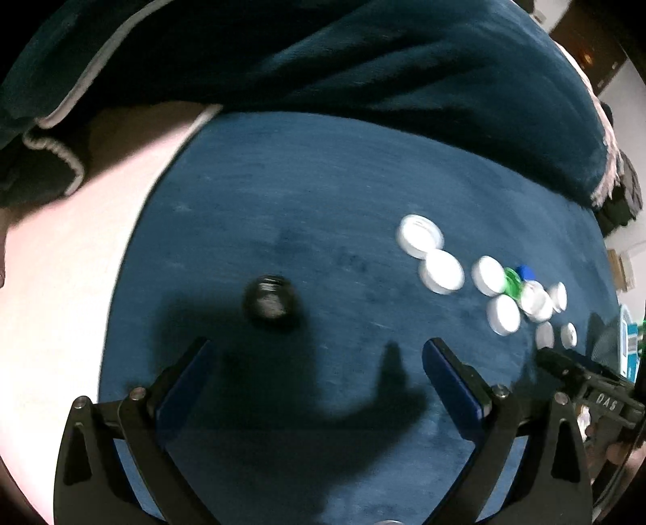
Which is the more faraway one, point (320, 257) or point (344, 154)?
Answer:
point (344, 154)
Checking: how far is point (277, 233) from my camera right now, in meters?
Answer:
approximately 0.154 meters
Quick one: depth of point (272, 358), in meters?
Answer:
approximately 0.122 meters
Say which is nearer to the lens: point (368, 69) or point (303, 326).
Answer:
point (303, 326)
Please report the distance between the lens and point (339, 198). Use meters.
Answer:
approximately 0.178 meters
Estimate how far point (368, 69) lies from point (320, 257) in the physical scene. Use meters.
Answer:
approximately 0.185 meters
